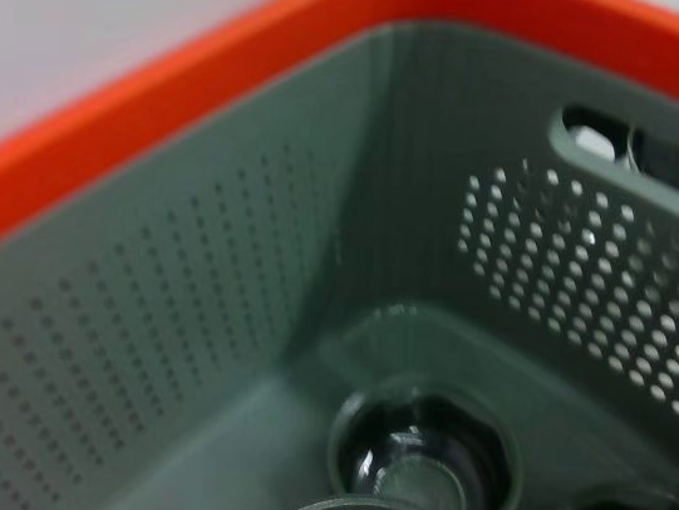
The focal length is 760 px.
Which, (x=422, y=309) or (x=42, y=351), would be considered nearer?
(x=42, y=351)

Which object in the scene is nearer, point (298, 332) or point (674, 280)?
point (674, 280)

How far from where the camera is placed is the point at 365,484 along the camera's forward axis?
0.33 meters

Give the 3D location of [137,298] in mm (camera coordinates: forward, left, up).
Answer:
(265, 70, -15)

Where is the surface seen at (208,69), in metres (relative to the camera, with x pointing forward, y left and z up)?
(0.231, 0.040, 0.056)

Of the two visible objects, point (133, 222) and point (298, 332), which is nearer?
point (133, 222)

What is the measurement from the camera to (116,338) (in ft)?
0.88

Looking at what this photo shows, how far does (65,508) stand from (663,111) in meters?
0.27

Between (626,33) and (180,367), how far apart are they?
0.20 m

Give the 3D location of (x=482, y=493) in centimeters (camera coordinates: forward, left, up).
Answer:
(32.9, -6.1, -10.1)

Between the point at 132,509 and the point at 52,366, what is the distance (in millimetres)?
111

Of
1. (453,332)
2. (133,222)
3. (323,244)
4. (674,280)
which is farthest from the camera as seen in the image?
(453,332)

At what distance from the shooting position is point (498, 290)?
354mm

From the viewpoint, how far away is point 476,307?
373mm

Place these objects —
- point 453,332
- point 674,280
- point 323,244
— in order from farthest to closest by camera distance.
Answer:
point 453,332
point 323,244
point 674,280

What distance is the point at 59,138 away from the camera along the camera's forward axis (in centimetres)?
20.7

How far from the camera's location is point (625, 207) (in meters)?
0.28

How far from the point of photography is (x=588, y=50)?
24.9 cm

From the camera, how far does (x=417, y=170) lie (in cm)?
32.3

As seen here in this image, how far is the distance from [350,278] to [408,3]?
14.2 cm

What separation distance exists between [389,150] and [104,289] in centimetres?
12.8

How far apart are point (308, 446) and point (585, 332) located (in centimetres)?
13.4

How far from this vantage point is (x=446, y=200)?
0.33 m
